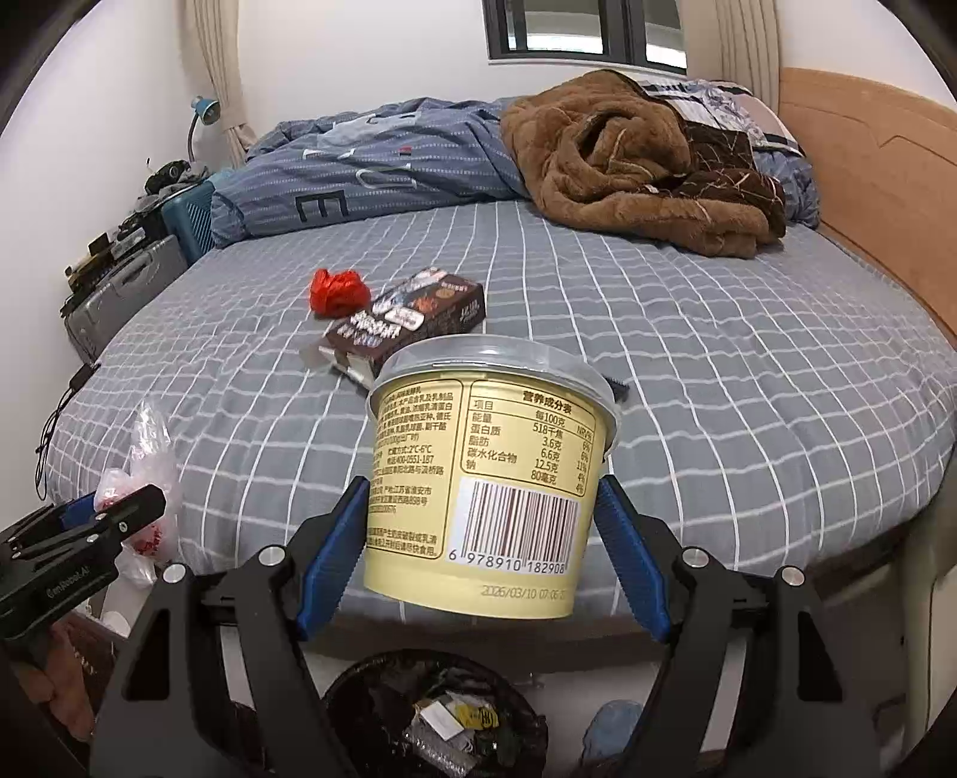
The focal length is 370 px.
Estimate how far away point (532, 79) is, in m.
0.92
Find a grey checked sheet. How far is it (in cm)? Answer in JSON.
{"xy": [789, 412], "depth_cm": 26.8}
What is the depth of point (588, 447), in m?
0.10
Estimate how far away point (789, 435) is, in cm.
24.8
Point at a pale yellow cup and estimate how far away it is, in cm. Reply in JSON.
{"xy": [496, 433], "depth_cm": 9.0}
